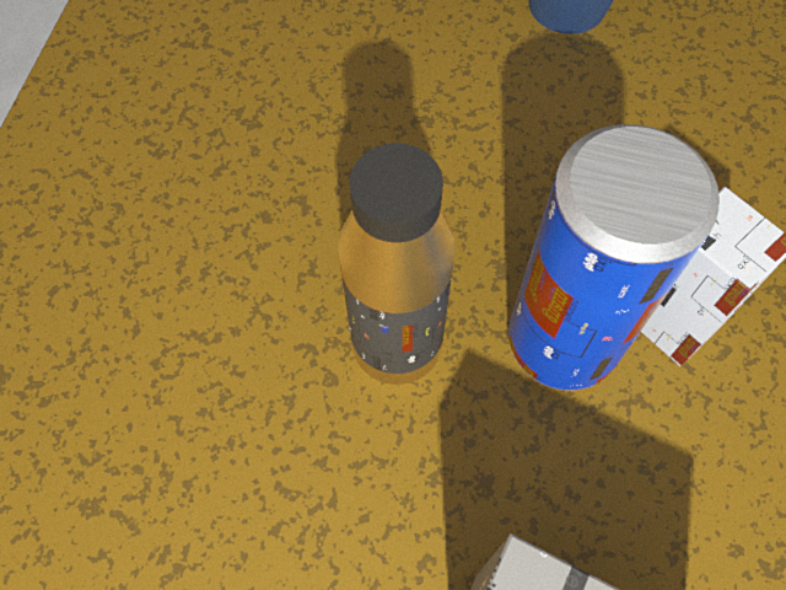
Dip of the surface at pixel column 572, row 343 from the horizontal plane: 90°
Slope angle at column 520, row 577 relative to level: 0°
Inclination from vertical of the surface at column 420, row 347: 0°
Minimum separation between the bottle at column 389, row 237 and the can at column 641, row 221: 31 mm
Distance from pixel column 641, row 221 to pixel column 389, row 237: 80 mm
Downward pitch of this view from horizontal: 65°
